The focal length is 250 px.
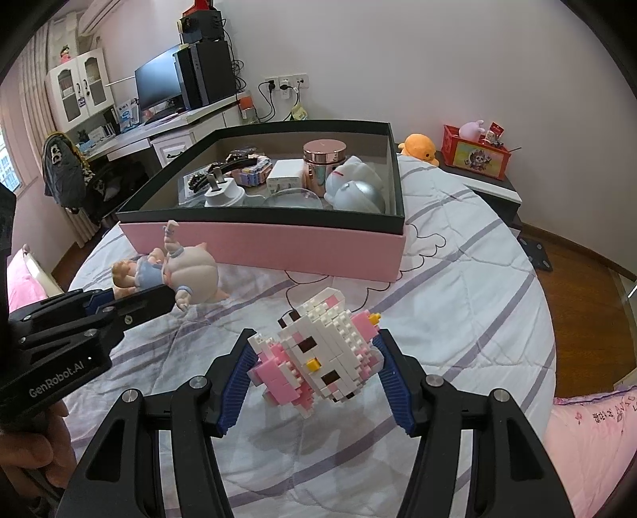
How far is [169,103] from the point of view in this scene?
1.155 m

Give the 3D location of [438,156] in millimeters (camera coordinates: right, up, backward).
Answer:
(630, 587, -1024)

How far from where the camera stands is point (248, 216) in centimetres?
16.2

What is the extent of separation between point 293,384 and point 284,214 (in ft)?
0.346

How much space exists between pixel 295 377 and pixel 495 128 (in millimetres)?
1448

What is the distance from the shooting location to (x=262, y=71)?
1.016 m

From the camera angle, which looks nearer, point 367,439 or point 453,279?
point 367,439

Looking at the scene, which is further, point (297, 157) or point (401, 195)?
point (297, 157)

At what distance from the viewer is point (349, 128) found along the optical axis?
0.301m

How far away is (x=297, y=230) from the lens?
15.9 cm

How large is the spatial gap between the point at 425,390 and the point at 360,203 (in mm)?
145

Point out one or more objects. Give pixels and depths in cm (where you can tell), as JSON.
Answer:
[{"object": "monitor", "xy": [159, 87]}, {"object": "red toy box", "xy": [475, 153], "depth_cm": 85.7}]

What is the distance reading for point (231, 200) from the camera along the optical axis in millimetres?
188

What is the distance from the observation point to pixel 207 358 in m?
0.151

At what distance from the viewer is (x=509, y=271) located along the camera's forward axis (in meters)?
0.172

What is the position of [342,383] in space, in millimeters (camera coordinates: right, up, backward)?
(11, -42, -86)

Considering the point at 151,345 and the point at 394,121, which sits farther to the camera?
the point at 394,121

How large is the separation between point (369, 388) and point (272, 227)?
4.70 inches
